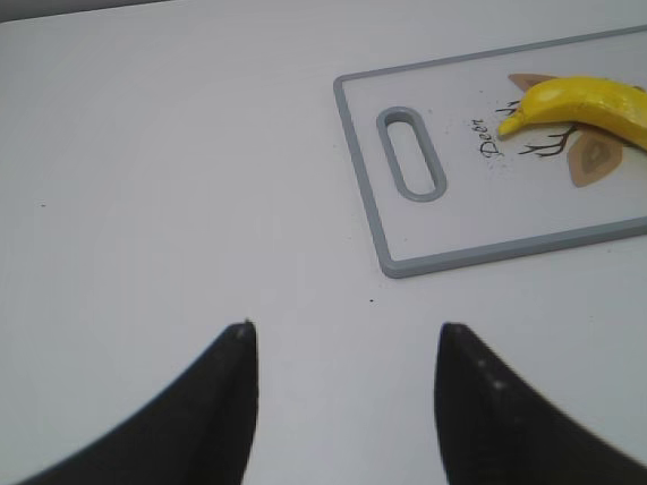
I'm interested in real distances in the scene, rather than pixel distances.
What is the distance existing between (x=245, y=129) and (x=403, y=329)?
23.5cm

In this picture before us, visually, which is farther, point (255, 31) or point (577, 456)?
point (255, 31)

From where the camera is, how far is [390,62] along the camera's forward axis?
530 millimetres

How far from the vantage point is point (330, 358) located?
359 millimetres

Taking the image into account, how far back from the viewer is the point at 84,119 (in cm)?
51.8

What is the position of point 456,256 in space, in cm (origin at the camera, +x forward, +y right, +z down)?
(38.8, 9.3, 1.0)

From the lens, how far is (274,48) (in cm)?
56.0

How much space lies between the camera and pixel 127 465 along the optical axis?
71 mm

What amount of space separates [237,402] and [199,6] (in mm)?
605

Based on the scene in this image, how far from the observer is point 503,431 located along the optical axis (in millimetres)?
80

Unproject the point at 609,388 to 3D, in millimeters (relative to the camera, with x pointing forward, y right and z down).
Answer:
(333, 169, 86)

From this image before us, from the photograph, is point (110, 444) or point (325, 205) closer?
point (110, 444)

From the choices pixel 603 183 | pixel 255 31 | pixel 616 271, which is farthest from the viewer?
pixel 255 31

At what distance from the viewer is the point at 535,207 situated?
407 millimetres

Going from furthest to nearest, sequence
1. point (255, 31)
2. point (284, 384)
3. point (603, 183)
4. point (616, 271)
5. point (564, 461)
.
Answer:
point (255, 31) → point (603, 183) → point (616, 271) → point (284, 384) → point (564, 461)

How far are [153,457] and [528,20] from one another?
58.3 cm

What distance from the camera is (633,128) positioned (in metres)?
0.419

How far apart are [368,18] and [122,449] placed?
1.868 feet

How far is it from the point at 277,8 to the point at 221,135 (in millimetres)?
200

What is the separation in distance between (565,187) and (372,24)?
0.901 ft

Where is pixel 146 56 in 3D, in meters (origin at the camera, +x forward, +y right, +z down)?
(0.569, -0.181, -0.191)

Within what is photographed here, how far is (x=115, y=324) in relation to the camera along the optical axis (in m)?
0.388

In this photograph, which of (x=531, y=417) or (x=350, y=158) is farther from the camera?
(x=350, y=158)
